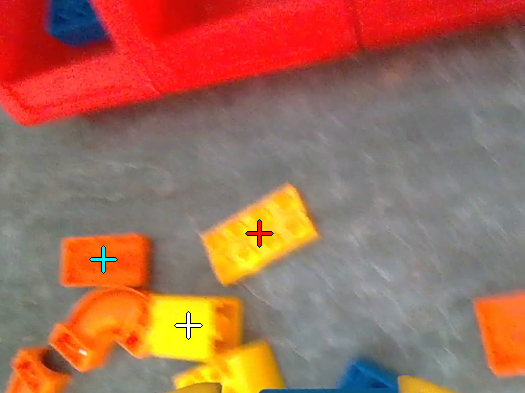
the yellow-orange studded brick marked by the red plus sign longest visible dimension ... 7 cm
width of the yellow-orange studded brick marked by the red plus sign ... 3 cm
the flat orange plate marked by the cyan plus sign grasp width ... 3 cm
